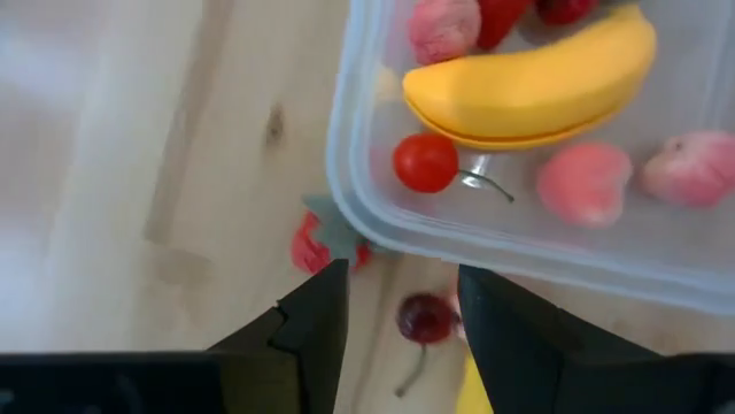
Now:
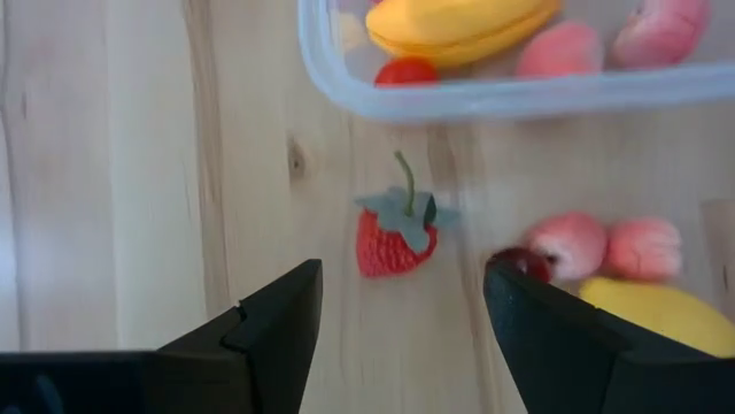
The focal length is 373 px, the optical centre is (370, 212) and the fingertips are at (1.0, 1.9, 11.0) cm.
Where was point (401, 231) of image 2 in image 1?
[330, 247]
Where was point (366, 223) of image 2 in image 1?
[307, 227]
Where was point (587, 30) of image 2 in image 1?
[620, 156]
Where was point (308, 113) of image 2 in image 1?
[303, 90]
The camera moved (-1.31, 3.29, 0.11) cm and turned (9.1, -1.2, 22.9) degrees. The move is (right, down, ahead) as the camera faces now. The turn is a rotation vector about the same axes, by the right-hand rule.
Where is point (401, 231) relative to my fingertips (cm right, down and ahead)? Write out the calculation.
Same point in image 1: (330, 247)
Lens distortion: small
Corrected for the turn = (330, 247) rotated by (-9.1, 1.2, -22.9) degrees = (366, 318)
Disparity in y = 318 - 231 = 87 px
Pixels from centre = 318 - 212 = 106 px
Depth = (focal length * move down - pixels from centre * move ahead) / disparity = (373 * 3.29 - 106 * 0.11) / 87 = (1227.17 - 11.66) / 87 = 1215.51 / 87 = 14.0 cm
Right of the camera = (x - centre x) * depth / focal length = (401 - 370) * 14.0 / 373 = 1.2 cm
Down from the camera = (y - centre y) * depth / focal length = (231 - 212) * 14.0 / 373 = 0.7 cm
Offset = (right, down, depth) - fingertips = (1.2, 0.7, 14.0) - (1.0, 1.9, 11.0) = (0.2, -1.2, 3.0) cm
Is that point where the fingertips would close? no
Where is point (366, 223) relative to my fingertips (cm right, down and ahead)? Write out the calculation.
Same point in image 1: (307, 227)
Lens distortion: small
Corrected for the turn = (307, 227) rotated by (-9.1, 1.2, -22.9) degrees = (336, 308)
Disparity in y = 308 - 223 = 85 px
Pixels from centre = 308 - 212 = 96 px
Depth = (focal length * move down - pixels from centre * move ahead) / disparity = (373 * 3.29 - 96 * 0.11) / 85 = (1227.17 - 10.56) / 85 = 1216.61 / 85 = 14.3 cm
Right of the camera = (x - centre x) * depth / focal length = (366 - 370) * 14.3 / 373 = -0.2 cm
Down from the camera = (y - centre y) * depth / focal length = (223 - 212) * 14.3 / 373 = 0.4 cm
Offset = (right, down, depth) - fingertips = (-0.2, 0.4, 14.3) - (1.0, 1.9, 11.0) = (-1.2, -1.5, 3.3) cm
Is that point where the fingertips would close? no
